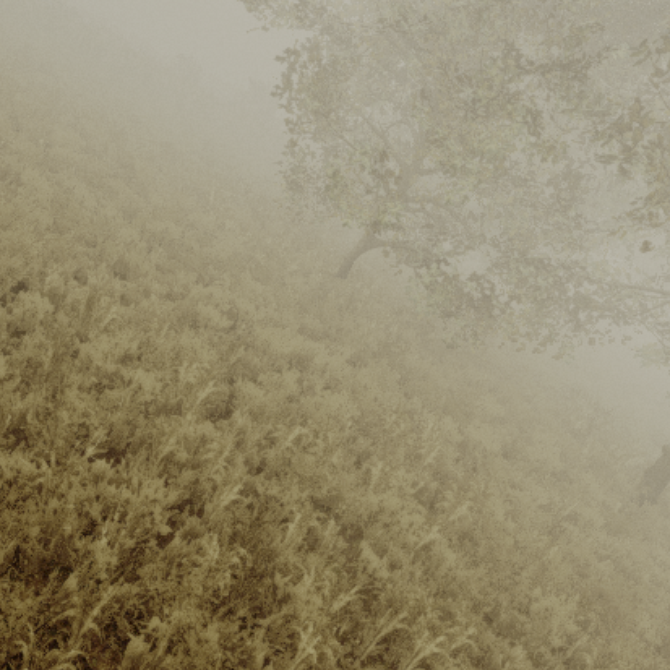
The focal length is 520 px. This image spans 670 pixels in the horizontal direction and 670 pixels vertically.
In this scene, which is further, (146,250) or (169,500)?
(146,250)

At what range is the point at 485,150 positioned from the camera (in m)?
8.26

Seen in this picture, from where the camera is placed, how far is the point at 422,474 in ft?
23.6

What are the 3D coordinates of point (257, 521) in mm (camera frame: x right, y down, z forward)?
(-667, 1599, 4665)

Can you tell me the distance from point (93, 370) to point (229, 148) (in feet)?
63.0

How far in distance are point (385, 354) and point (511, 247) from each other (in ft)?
15.3

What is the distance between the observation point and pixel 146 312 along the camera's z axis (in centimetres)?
752

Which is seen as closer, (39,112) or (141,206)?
(141,206)

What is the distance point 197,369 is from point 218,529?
2.00 metres

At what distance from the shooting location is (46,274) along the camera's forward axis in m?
7.09

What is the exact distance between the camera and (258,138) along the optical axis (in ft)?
97.7

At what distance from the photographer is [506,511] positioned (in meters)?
7.76

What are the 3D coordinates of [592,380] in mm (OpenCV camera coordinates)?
(8880, 1513, 17702)

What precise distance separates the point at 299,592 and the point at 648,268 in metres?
32.0

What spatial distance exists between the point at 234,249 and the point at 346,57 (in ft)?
18.2

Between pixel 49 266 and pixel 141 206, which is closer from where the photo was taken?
pixel 49 266

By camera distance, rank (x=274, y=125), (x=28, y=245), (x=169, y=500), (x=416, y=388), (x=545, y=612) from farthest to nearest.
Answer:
(x=274, y=125), (x=416, y=388), (x=28, y=245), (x=545, y=612), (x=169, y=500)

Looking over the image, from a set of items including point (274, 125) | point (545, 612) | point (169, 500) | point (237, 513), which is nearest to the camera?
point (169, 500)

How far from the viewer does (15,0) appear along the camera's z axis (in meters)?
24.7

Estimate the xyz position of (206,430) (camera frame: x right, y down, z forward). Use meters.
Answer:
(-1.27, 0.94, 5.32)

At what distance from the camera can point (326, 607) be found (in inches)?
165

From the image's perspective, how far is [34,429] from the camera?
4.59 meters

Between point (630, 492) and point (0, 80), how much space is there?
56.8ft
